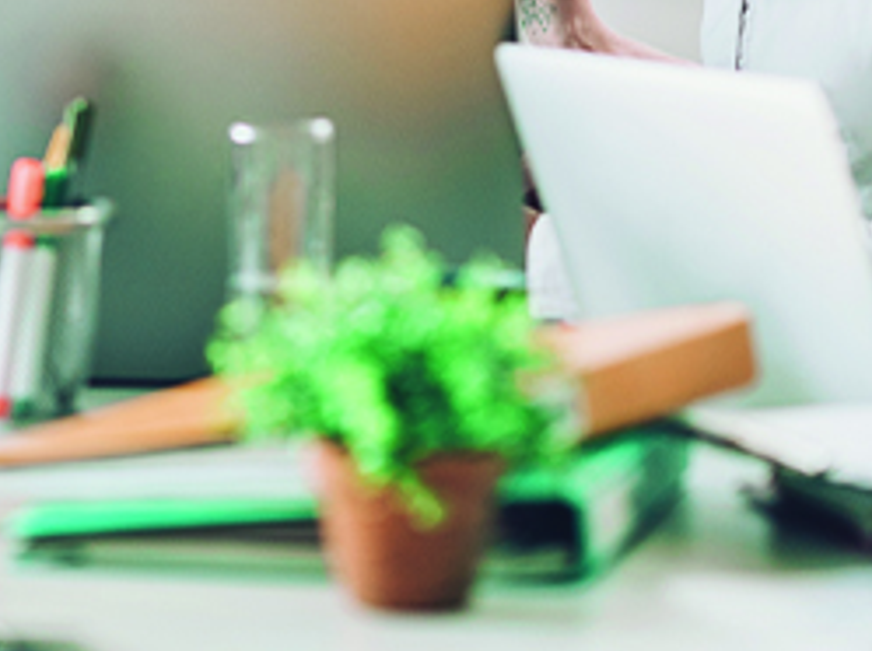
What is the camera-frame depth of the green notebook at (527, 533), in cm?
274.0
